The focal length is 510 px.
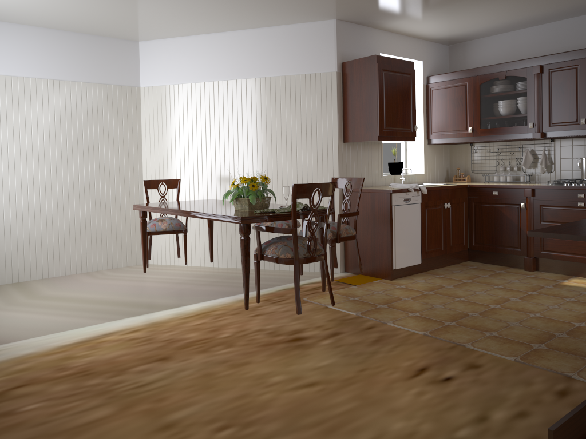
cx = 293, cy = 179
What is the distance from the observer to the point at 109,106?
534cm

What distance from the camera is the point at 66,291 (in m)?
4.38

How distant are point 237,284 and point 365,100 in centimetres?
205

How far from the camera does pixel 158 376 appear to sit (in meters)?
2.54

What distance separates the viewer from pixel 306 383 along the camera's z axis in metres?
2.43

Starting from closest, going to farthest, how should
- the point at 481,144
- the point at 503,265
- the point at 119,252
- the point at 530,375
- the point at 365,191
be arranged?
the point at 530,375 < the point at 365,191 < the point at 503,265 < the point at 119,252 < the point at 481,144

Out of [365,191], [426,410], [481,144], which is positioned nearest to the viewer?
[426,410]

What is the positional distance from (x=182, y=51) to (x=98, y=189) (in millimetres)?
1705

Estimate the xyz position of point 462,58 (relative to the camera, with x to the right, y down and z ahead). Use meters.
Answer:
(1.98, -1.41, 5.92)

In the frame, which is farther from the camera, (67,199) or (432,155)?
(432,155)

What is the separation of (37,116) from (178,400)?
364 centimetres

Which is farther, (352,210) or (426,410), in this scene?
(352,210)

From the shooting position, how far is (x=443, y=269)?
493cm

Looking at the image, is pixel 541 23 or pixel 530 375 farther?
pixel 541 23

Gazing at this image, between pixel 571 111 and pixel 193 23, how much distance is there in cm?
362

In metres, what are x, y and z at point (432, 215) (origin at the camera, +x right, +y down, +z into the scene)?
(1.34, 0.35, 4.88)

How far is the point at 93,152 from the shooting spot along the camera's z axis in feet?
17.2

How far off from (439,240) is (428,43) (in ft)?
7.64

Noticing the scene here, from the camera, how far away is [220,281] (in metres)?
4.65

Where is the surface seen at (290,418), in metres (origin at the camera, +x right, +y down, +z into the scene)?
(-0.01, 0.99, 2.09)

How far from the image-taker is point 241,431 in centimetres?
200

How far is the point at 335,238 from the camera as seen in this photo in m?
3.68

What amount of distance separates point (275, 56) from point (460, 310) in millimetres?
2952
